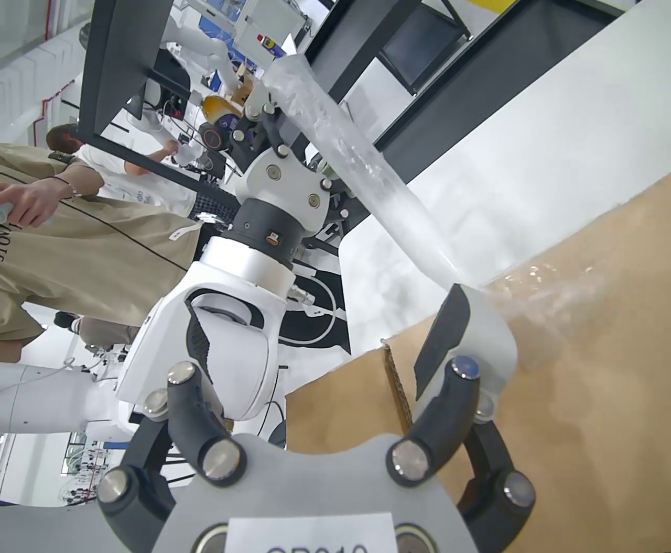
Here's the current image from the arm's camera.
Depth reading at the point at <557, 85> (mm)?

273

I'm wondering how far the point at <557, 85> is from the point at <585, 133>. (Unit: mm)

86

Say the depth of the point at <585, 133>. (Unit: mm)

241

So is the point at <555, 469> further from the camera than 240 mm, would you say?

nope

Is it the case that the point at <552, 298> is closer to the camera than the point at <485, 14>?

yep

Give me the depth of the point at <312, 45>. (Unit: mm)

592

